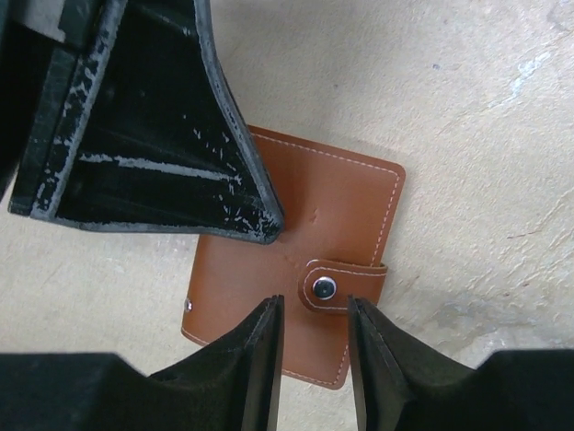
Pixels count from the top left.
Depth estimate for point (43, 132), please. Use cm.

9.8 centimetres.

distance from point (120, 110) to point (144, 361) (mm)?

149 millimetres.

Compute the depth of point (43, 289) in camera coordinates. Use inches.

8.7 inches.

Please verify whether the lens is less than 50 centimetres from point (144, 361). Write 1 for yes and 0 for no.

1

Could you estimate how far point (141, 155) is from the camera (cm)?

11.8 centimetres.

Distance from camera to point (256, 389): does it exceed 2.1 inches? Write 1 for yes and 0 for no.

1

